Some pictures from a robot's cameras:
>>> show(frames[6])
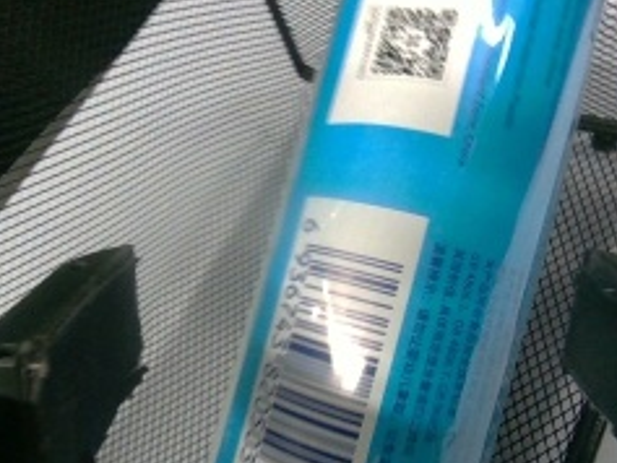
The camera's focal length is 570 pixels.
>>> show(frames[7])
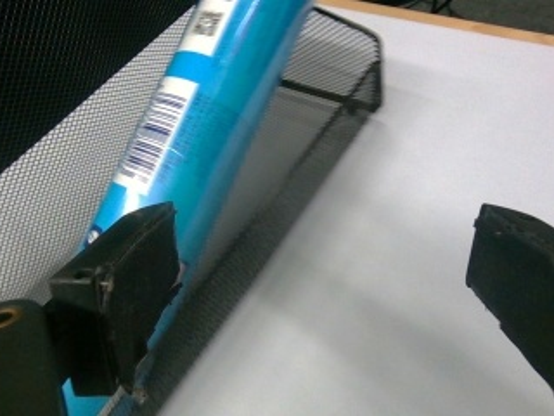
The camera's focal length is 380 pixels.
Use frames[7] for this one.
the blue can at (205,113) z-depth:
191 millimeters.
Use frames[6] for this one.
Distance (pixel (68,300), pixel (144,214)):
201 millimeters.
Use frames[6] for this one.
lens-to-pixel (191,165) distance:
276 millimeters.
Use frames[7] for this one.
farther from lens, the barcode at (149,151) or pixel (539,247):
The barcode at (149,151).
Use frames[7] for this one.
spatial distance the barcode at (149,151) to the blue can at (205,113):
33 millimeters.
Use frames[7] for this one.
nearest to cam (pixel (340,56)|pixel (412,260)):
Pixel (412,260).
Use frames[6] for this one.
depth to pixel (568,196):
217 millimeters.
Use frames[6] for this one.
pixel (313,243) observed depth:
109 millimeters.
